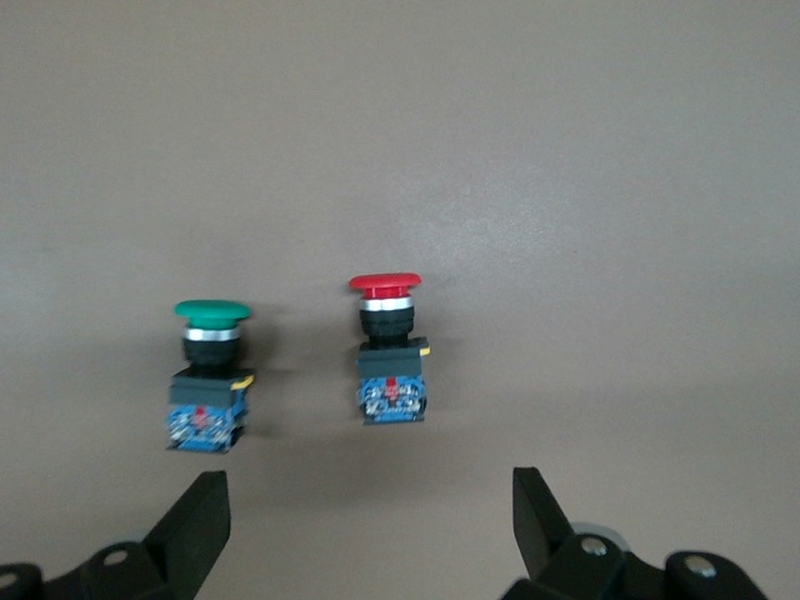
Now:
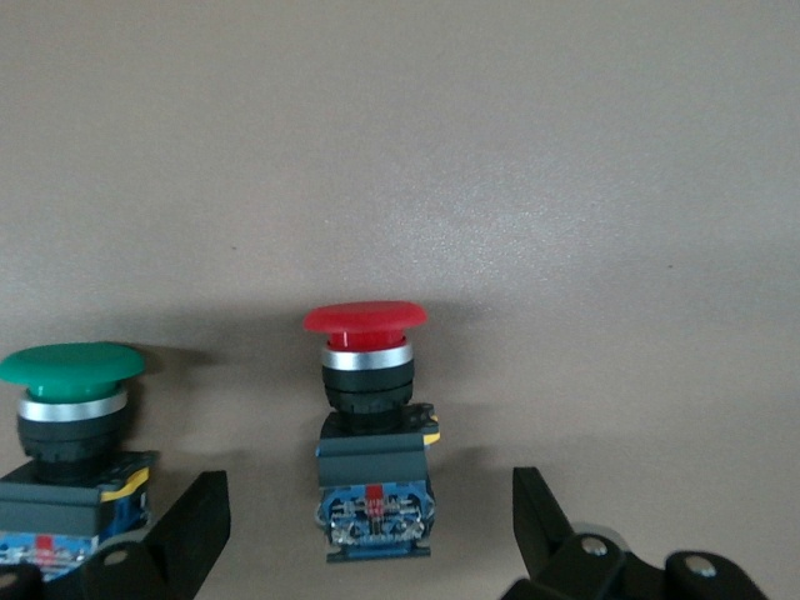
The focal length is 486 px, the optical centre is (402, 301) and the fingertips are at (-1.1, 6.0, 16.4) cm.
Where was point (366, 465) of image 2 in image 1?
[386, 366]
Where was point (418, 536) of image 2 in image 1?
[417, 409]
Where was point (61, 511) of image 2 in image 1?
[210, 393]
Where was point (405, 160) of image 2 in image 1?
[408, 186]
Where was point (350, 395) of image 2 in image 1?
[377, 325]
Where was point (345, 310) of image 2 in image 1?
[373, 276]
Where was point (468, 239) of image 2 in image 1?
[447, 235]
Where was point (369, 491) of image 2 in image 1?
[388, 382]
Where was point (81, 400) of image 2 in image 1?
[218, 329]
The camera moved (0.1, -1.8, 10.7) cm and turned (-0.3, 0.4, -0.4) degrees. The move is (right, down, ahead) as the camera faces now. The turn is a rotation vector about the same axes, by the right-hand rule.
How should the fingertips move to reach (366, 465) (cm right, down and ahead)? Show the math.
In image 1: (386, 366)
Lens distortion: small
Corrected for the turn = (386, 366) rotated by (0.3, -0.4, 0.4) degrees = (382, 363)
Parallax in y = 363 - 465 = -102 px
Pixels from centre = 363 - 301 = 62 px
Depth = (focal length * move down - pixels from centre * move ahead) / parallax = (486 * (-1.8) - 62 * 10.7) / (-102) = (-874.8 - 663.4) / (-102) = -1538.2 / (-102) = 15.1 cm
Right of the camera = (x - centre x) * depth / focal length = (366 - 402) * 15.1 / 486 = -1.1 cm
Down from the camera = (y - centre y) * depth / focal length = (465 - 301) * 15.1 / 486 = 5.1 cm
Offset = (right, down, depth) - fingertips = (-1.1, 5.1, 15.1) - (-1.1, 6.0, 16.4) = (0.0, -0.9, -1.3) cm
Would the fingertips close on that exact spot? maybe
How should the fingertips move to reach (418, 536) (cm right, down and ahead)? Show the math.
In image 1: (417, 409)
Lens distortion: small
Corrected for the turn = (417, 409) rotated by (0.3, -0.4, 0.4) degrees = (413, 406)
Parallax in y = 406 - 536 = -130 px
Pixels from centre = 406 - 301 = 105 px
Depth = (focal length * move down - pixels from centre * move ahead) / parallax = (486 * (-1.8) - 105 * 10.7) / (-130) = (-874.8 - 1123.5) / (-130) = -1998.3 / (-130) = 15.4 cm
Right of the camera = (x - centre x) * depth / focal length = (418 - 402) * 15.4 / 486 = 0.5 cm
Down from the camera = (y - centre y) * depth / focal length = (536 - 301) * 15.4 / 486 = 7.4 cm
Offset = (right, down, depth) - fingertips = (0.5, 7.4, 15.4) - (-1.1, 6.0, 16.4) = (1.6, 1.4, -1.0) cm
Would the fingertips close on that exact spot? maybe
